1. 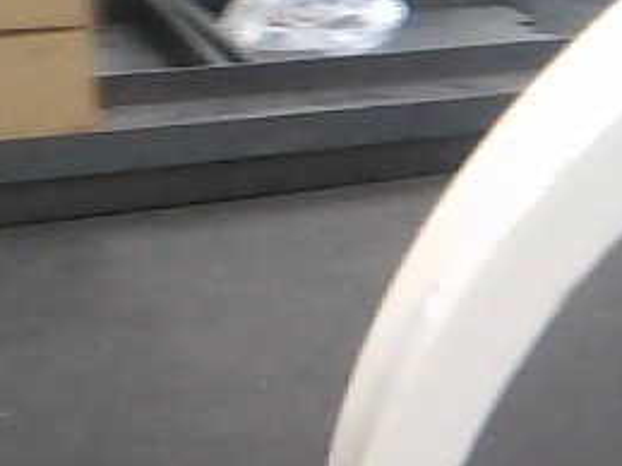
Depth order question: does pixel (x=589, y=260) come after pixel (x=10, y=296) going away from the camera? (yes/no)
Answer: No.
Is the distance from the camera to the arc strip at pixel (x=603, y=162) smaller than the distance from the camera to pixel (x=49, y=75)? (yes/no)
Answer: Yes.
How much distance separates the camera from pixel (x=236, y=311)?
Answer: 872 mm.
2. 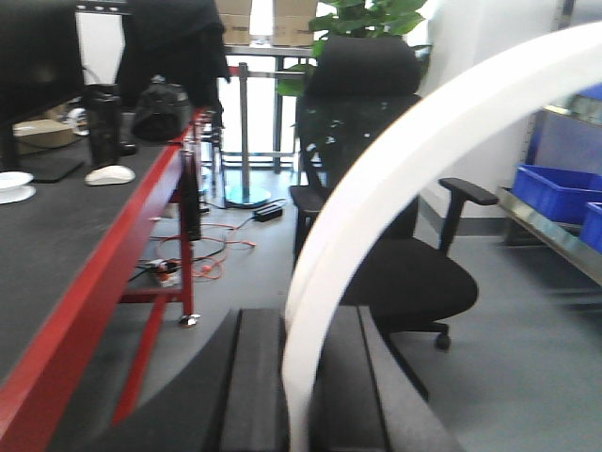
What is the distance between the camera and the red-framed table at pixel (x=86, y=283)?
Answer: 698 mm.
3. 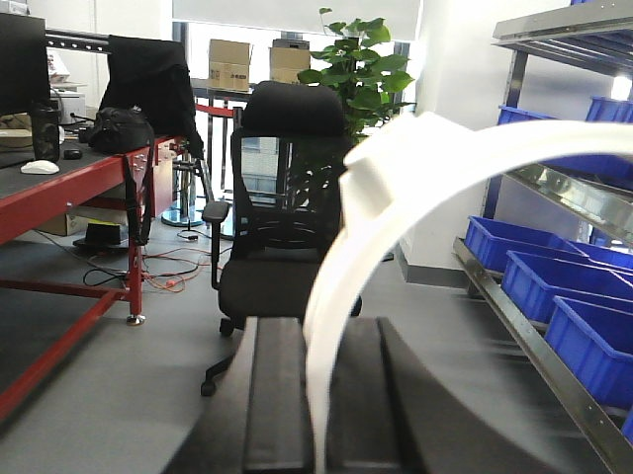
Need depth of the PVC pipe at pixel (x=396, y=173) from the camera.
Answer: 97 mm.
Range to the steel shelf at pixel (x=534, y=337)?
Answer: 1641 mm.
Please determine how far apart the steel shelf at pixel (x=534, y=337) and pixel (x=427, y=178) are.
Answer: 1749 mm.
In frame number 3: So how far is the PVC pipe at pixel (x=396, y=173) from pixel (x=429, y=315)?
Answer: 2445 mm.
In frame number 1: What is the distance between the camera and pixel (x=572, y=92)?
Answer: 97 mm.
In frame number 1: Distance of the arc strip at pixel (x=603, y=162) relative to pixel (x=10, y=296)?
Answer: 840 mm.
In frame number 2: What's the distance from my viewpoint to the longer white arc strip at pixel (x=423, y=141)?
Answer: 79 mm.
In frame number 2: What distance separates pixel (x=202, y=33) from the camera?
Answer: 1659 mm.
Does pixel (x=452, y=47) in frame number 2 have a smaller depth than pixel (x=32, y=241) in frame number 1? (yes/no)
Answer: No.
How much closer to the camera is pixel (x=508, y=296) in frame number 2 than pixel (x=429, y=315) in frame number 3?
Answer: 418 mm.
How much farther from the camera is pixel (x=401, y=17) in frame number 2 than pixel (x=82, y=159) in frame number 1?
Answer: 1549 mm.
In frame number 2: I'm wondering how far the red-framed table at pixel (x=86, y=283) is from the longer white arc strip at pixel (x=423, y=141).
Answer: 711 mm.
